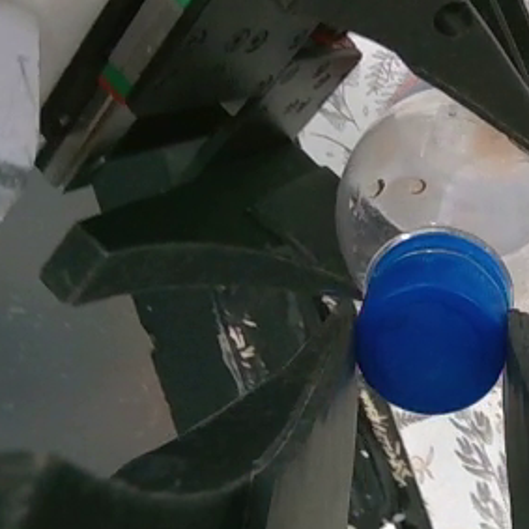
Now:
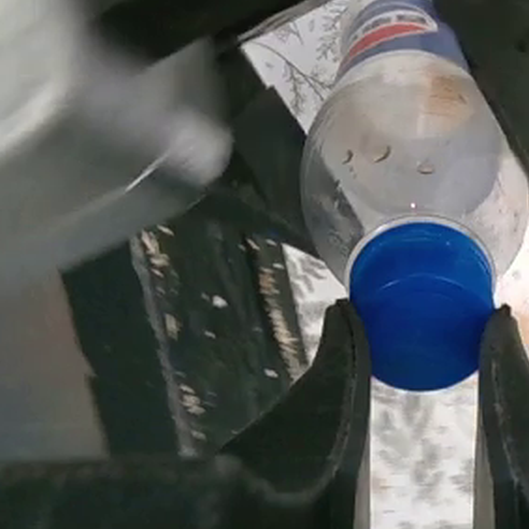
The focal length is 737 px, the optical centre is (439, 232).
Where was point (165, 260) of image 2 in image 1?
[254, 353]
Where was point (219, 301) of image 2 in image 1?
hidden
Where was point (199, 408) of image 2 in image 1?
hidden
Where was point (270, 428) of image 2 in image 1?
on the gripper
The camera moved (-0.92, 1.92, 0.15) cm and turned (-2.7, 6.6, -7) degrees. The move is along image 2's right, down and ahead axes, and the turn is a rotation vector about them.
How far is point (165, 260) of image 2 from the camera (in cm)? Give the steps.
In image 1: (254, 353)
Lens distortion: small
Without the rotation = (254, 353) rotated by (2.7, -6.6, 7) degrees = (150, 292)
Parallax in y = 292 - 260 = 32 px
Pixels from centre = 292 - 232 = 60 px
Depth = (focal length · move down - pixels from centre · move ahead) / parallax = (737 · 1.92 - 60 · 0.15) / 32 = (1415.04 - 9) / 32 = 1406.04 / 32 = 43.9 cm
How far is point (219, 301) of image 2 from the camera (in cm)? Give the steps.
In image 1: hidden, so can't triangulate
Depth ≈ 43.7 cm
